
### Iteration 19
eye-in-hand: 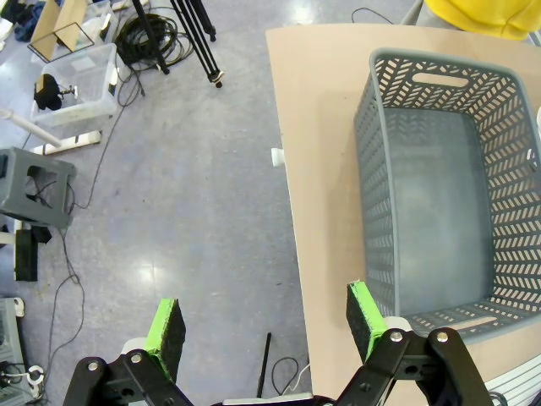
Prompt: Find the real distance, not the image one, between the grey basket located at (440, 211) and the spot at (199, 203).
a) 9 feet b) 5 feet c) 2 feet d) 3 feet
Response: d

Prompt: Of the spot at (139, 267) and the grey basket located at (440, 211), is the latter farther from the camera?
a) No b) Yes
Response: a

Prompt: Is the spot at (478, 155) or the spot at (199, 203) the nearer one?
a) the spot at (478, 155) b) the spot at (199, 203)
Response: a

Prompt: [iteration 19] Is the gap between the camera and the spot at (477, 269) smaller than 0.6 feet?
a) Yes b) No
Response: b


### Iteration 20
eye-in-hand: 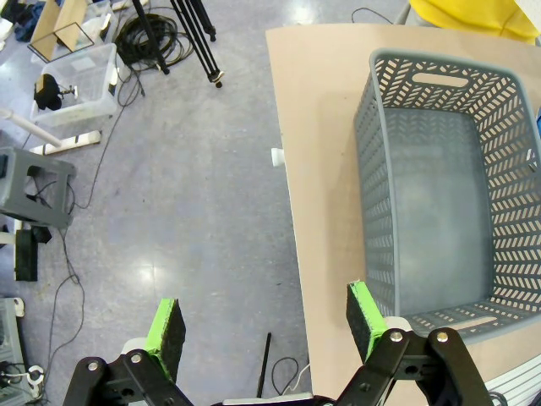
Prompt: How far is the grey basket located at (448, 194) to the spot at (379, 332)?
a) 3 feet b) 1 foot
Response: b

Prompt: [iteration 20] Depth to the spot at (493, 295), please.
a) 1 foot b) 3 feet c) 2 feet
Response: a

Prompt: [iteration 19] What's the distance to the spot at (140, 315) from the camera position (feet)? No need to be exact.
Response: 4 feet

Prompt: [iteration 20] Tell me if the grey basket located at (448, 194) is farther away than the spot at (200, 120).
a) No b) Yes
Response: a

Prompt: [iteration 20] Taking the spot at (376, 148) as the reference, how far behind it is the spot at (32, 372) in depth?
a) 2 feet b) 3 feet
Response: b

